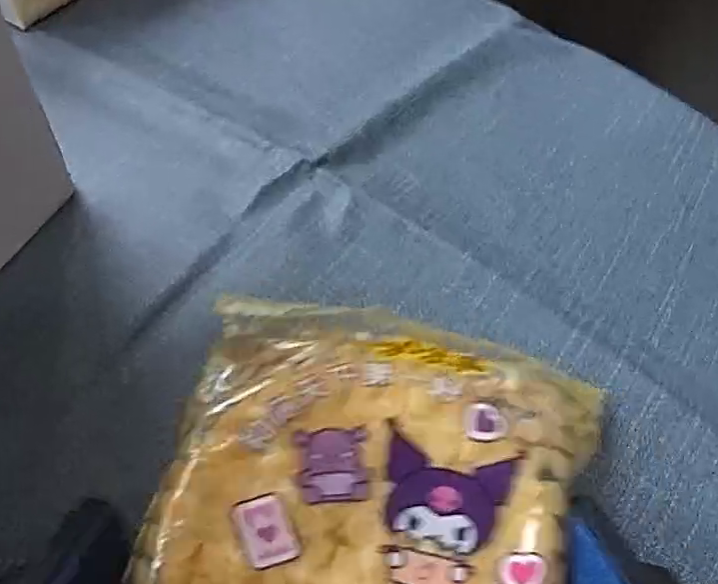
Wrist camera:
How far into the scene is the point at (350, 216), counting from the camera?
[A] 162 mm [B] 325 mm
A
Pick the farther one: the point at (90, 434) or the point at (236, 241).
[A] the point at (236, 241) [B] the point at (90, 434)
A
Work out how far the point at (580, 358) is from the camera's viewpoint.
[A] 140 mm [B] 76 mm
A
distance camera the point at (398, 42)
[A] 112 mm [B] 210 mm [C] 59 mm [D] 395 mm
B
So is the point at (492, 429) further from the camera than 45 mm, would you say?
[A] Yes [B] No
A
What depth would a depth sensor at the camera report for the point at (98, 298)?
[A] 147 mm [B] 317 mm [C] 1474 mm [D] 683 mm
A
